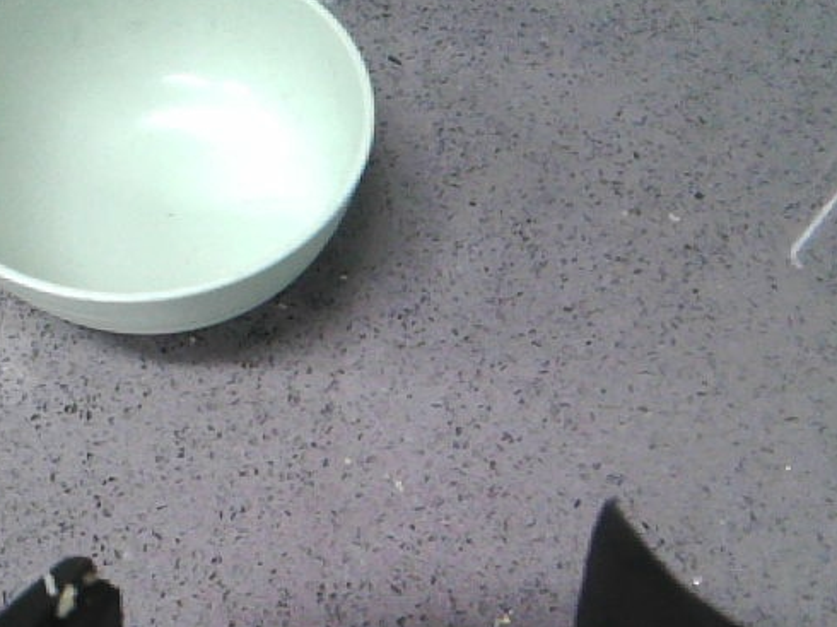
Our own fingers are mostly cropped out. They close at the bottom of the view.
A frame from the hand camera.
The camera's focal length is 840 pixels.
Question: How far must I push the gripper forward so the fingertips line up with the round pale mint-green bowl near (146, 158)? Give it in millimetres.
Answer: 216 millimetres.

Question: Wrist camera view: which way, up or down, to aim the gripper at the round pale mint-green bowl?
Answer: Up.

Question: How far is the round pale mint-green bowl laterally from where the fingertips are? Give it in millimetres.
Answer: Left 70 millimetres.

